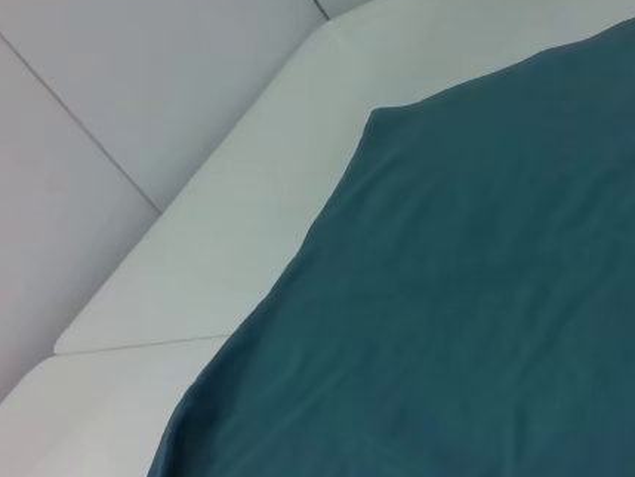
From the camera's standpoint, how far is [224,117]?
1142 millimetres

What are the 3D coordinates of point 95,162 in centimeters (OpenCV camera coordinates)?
(-24.8, -8.6, 102.2)

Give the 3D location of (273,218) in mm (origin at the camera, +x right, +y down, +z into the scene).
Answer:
(-40, -18, 817)

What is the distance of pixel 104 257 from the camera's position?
1.02 m

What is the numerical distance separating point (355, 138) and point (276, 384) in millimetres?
329

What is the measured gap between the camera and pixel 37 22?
988 millimetres

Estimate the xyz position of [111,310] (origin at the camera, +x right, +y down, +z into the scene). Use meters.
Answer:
(-0.202, 0.071, 0.899)

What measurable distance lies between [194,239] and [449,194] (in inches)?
13.85

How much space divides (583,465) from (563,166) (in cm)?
24.2

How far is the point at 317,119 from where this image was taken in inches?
37.42

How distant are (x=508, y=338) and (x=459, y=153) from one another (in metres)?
0.23

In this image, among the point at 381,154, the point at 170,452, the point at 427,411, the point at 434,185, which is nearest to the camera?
the point at 427,411

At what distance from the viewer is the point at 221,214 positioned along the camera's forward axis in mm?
911

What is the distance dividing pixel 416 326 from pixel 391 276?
70mm

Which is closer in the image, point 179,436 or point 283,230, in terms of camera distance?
point 179,436

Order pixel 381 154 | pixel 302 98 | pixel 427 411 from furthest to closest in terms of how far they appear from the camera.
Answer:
pixel 302 98, pixel 381 154, pixel 427 411

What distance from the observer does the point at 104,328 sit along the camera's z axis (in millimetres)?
874

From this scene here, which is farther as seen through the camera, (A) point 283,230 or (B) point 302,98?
(B) point 302,98

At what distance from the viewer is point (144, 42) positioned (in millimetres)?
1072

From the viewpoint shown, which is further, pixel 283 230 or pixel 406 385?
pixel 283 230

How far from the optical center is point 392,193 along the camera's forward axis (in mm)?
682

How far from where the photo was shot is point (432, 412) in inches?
18.11

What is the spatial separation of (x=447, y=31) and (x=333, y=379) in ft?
1.60
